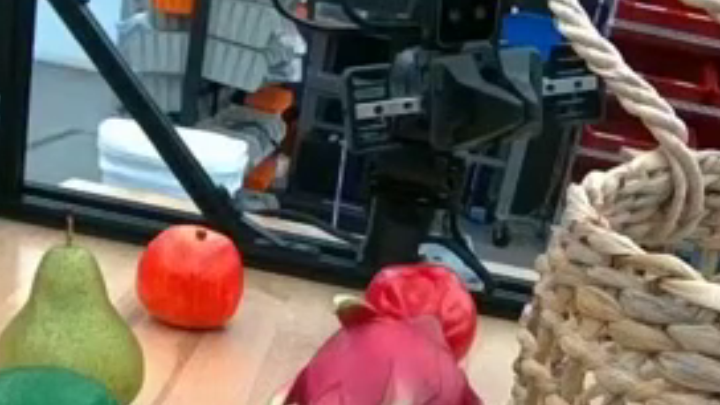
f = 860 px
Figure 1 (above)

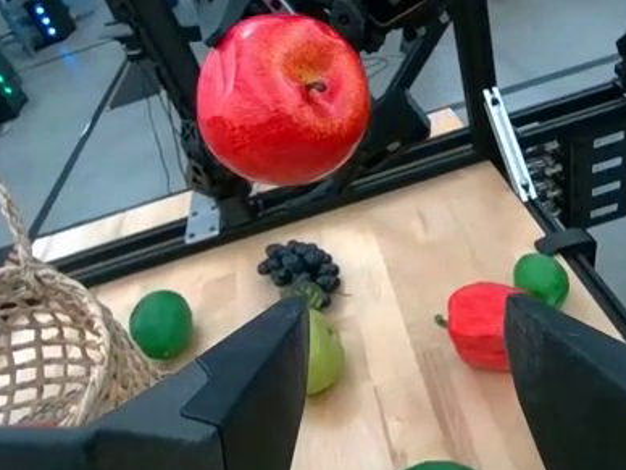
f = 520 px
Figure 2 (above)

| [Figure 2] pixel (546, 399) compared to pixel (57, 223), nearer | pixel (546, 399) |
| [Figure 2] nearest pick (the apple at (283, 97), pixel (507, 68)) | the apple at (283, 97) |
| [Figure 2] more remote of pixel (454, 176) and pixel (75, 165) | pixel (75, 165) |
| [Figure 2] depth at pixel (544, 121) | 72.9 centimeters |
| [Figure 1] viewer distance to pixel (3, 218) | 74.6 centimeters |
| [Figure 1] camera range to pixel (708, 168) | 32.8 centimeters |
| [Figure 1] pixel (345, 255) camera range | 78.2 centimeters |
